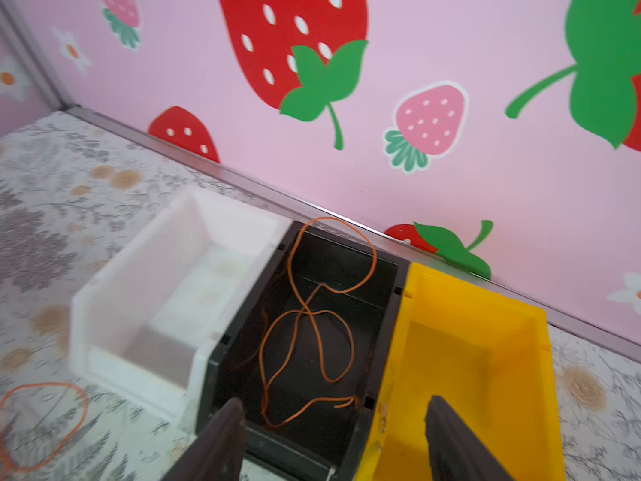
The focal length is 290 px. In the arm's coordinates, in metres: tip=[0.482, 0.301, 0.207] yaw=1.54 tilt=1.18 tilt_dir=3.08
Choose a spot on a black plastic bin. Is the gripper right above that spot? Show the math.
Black plastic bin: pixel (302, 455)
Spot straight below the gripper: (318, 469)
Offset right in the picture ≈ -0.011 m
Offset up in the picture ≈ 0.008 m
Picture right, in the arm's axes = (cos(yaw), sin(yaw)) = (cos(1.54), sin(1.54)) = (0.031, 1.000)
Picture up, in the arm's axes = (-sin(yaw), cos(yaw)) = (-1.000, 0.031)
Move = offset right * picture right + offset up * picture up = -0.011 * (0.031, 1.000) + 0.008 * (-1.000, 0.031) = (-0.008, -0.011) m
Target = tip + move = (0.482, 0.301) + (-0.008, -0.011) = (0.474, 0.290) m
Length of the move = sqrt((-0.008)^2 + (-0.011)^2) = 0.014 m
Lined up (within 0.02 m)? 0.014 < 0.02, so yes
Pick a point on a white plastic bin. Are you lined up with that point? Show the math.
White plastic bin: pixel (156, 308)
Spot straight below the gripper: (318, 469)
Offset right in the picture ≈ -0.174 m
Offset up in the picture ≈ 0.134 m
Picture right, in the arm's axes = (cos(yaw), sin(yaw)) = (cos(1.54), sin(1.54)) = (0.031, 1.000)
Picture up, in the arm's axes = (-sin(yaw), cos(yaw)) = (-1.000, 0.031)
Move = offset right * picture right + offset up * picture up = -0.174 * (0.031, 1.000) + 0.134 * (-1.000, 0.031) = (-0.139, -0.170) m
Target = tip + move = (0.482, 0.301) + (-0.139, -0.170) = (0.343, 0.131) m
Length of the move = sqrt((-0.139)^2 + (-0.170)^2) = 0.220 m
Lined up (within 0.02 m)? 0.220 >= 0.02, so no
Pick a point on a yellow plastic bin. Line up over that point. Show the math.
Yellow plastic bin: pixel (470, 351)
Spot straight below the gripper: (318, 469)
Offset right in the picture ≈ 0.156 m
Offset up in the picture ≈ 0.098 m
Picture right, in the arm's axes = (cos(yaw), sin(yaw)) = (cos(1.54), sin(1.54)) = (0.031, 1.000)
Picture up, in the arm's axes = (-sin(yaw), cos(yaw)) = (-1.000, 0.031)
Move = offset right * picture right + offset up * picture up = 0.156 * (0.031, 1.000) + 0.098 * (-1.000, 0.031) = (-0.093, 0.159) m
Target = tip + move = (0.482, 0.301) + (-0.093, 0.159) = (0.389, 0.460) m
Length of the move = sqrt((-0.093)^2 + 0.159^2) = 0.184 m
Lined up before moving (within 0.02 m)? 0.184 >= 0.02, so no
